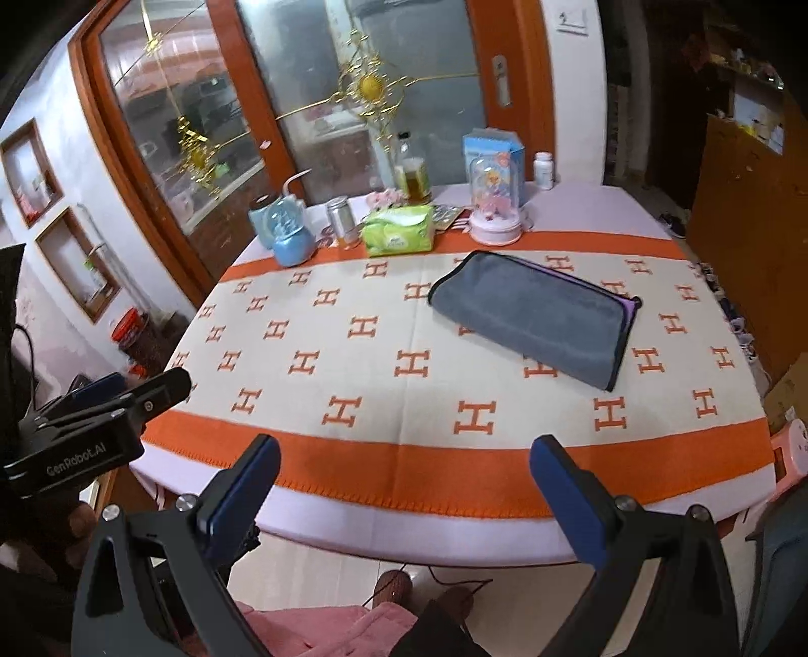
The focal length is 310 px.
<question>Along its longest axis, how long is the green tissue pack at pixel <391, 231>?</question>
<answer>143 mm.</answer>
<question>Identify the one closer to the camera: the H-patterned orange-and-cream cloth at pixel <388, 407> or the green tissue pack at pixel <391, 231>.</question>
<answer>The H-patterned orange-and-cream cloth.</answer>
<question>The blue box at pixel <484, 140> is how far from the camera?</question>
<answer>553 mm.</answer>
